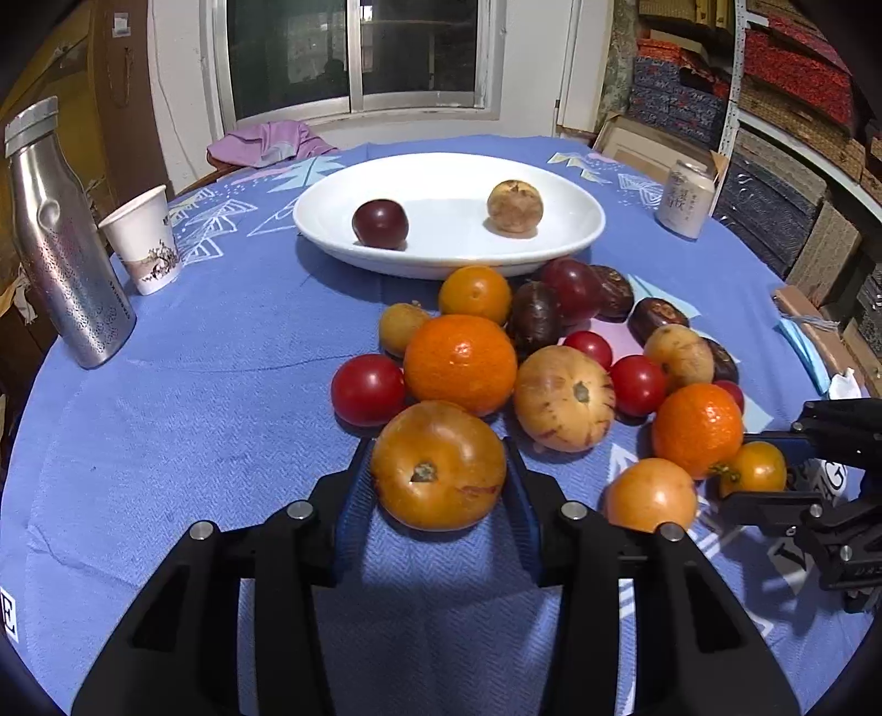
Is there more horizontal room between the paper cup and the left edge of the photo than between it and the right edge?
A: yes
B: no
=> B
For someone facing the lens head-on, which arm, right or left, could reach the paper cup without crossing their body?
A: left
B: right
=> B
Would a line sliding down from the top of the photo reach the large orange-brown fruit located at column 436, row 461 before the paper cup?
A: yes
B: no
=> B
